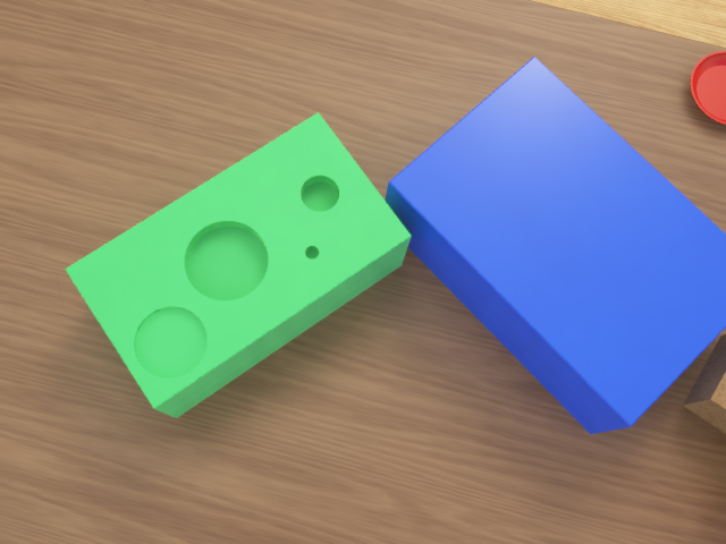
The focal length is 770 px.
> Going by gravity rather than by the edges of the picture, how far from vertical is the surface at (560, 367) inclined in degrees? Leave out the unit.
0
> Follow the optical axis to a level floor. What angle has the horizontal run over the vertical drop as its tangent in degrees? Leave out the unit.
15
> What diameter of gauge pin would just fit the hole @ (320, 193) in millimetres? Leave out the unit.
22
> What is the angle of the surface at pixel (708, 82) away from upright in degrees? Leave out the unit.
90
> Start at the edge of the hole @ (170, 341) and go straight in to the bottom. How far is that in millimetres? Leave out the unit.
3
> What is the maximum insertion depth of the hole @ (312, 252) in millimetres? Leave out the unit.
7
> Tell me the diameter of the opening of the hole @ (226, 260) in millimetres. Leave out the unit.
46
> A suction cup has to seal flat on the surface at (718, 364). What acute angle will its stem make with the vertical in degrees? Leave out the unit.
90
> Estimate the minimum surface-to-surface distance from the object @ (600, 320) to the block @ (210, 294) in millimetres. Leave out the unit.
7
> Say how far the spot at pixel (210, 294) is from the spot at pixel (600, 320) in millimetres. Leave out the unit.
216
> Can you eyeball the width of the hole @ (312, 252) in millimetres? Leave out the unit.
8
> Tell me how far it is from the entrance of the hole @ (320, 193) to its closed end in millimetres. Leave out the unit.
11
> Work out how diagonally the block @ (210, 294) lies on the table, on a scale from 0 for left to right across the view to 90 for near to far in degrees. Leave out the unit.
35
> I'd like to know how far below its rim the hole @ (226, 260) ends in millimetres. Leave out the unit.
10
